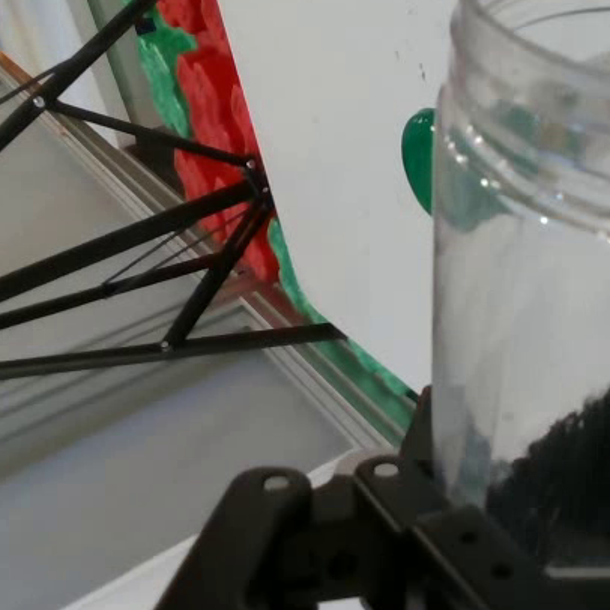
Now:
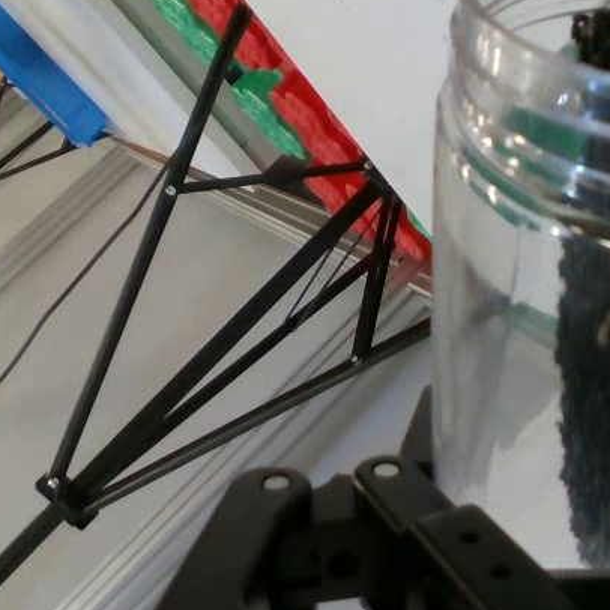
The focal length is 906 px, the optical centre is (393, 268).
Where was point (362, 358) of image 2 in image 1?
[174, 346]
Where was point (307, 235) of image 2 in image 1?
[151, 212]
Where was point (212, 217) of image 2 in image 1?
[57, 161]
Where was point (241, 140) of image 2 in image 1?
[125, 94]
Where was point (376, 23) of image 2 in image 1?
[333, 17]
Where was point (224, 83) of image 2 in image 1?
[132, 30]
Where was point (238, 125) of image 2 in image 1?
[129, 78]
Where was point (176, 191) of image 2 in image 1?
[45, 105]
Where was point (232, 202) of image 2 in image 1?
[85, 154]
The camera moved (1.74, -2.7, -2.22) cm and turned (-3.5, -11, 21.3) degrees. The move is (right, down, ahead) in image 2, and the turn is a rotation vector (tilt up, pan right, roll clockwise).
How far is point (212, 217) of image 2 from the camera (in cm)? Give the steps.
Match in image 1: (57, 161)
Lens distortion: small
Without the rotation = (57, 161) rotated by (3.5, 11, -21.3) degrees = (214, 205)
Disparity in y = 205 − 217 = -12 px
Pixels from centre = 205 − 268 = -63 px
Depth = (focal length × move down − pixels from centre × move ahead) ÷ disparity = (906 × (-2.7) − (-63) × (-2.22)) ÷ (-12) = (-2446.2 − 139.86) ÷ (-12) = -2586.06 ÷ (-12) = 215.5 cm
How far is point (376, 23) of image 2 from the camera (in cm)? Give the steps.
Match in image 1: (333, 17)
Lens distortion: small
Without the rotation = (333, 17) rotated by (3.5, 11, -21.3) degrees = (405, -34)
Disparity in y = -34 − 23 = -57 px
Pixels from centre = -34 − 268 = -302 px
Depth = (focal length × move down − pixels from centre × move ahead) ÷ disparity = (906 × (-2.7) − (-302) × (-2.22)) ÷ (-57) = (-2446.2 − 670.44) ÷ (-57) = -3116.64 ÷ (-57) = 54.7 cm
